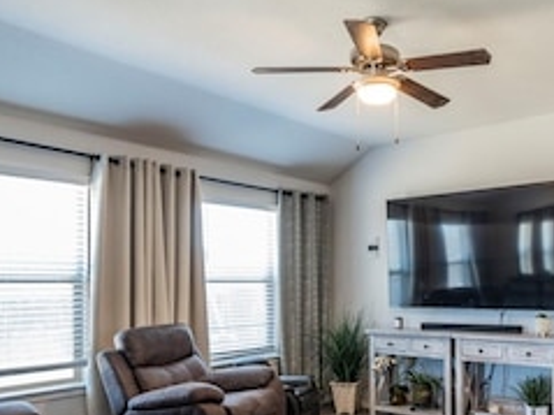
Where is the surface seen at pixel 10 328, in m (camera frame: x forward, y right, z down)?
(4.39, -1.67, 0.89)

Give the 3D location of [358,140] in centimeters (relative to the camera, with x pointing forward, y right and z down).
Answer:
(556, 89, -66)

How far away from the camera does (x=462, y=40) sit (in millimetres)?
3154

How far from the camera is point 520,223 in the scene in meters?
4.15

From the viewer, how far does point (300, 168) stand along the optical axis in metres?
5.90

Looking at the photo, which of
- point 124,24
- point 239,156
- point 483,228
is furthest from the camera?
point 239,156

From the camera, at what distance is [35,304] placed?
14.8 ft

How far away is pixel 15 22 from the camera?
149 inches

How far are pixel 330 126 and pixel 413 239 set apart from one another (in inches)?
50.7

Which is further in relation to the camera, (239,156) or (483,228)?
(239,156)

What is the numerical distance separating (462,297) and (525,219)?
0.92 meters

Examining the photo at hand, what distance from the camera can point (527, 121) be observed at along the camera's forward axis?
4.43 m

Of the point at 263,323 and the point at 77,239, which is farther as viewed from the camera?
the point at 263,323

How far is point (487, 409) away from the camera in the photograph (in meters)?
4.11

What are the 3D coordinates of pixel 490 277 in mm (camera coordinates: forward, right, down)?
(4302, 1844, 583)

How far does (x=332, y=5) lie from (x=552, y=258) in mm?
2517

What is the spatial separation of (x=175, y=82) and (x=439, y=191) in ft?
7.78

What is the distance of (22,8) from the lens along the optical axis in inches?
141

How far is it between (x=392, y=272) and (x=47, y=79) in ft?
9.74

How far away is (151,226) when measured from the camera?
4.87 metres

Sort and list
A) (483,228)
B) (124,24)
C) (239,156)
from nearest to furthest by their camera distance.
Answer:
(124,24)
(483,228)
(239,156)

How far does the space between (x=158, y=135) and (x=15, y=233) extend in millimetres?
1234

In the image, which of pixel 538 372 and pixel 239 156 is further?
pixel 239 156
